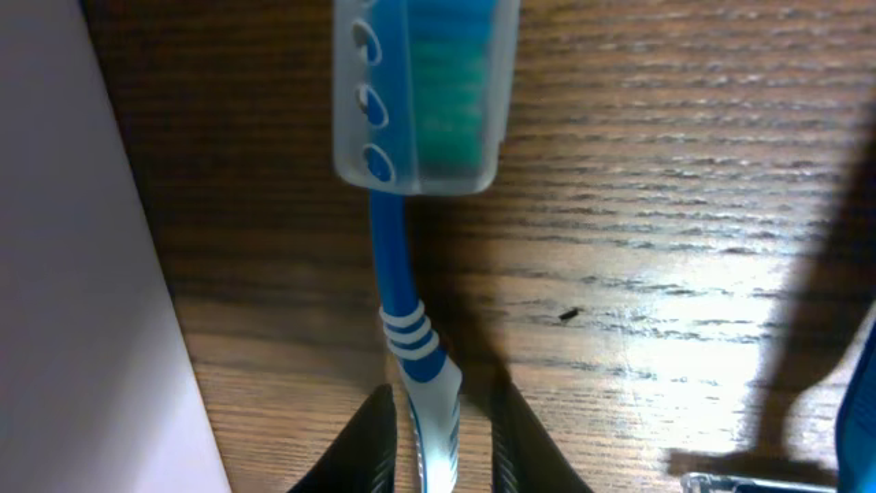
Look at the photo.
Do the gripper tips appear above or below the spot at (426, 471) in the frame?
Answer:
above
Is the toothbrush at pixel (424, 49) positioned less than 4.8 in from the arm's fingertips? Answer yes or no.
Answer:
yes
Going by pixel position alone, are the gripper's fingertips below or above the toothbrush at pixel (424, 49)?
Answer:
below
